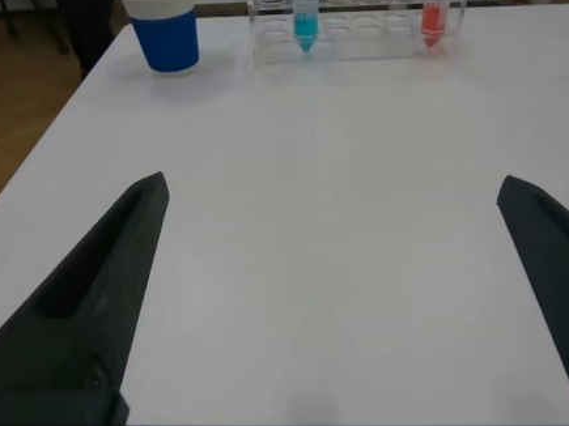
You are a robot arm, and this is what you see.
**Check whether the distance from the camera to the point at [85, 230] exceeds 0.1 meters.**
Yes.

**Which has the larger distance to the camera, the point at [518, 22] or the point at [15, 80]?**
The point at [15, 80].

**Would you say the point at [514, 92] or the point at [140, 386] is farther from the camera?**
The point at [514, 92].

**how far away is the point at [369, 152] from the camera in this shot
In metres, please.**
0.369 meters.

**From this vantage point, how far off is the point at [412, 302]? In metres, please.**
0.260 meters.

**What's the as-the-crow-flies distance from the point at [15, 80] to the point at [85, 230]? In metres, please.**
2.233 meters.

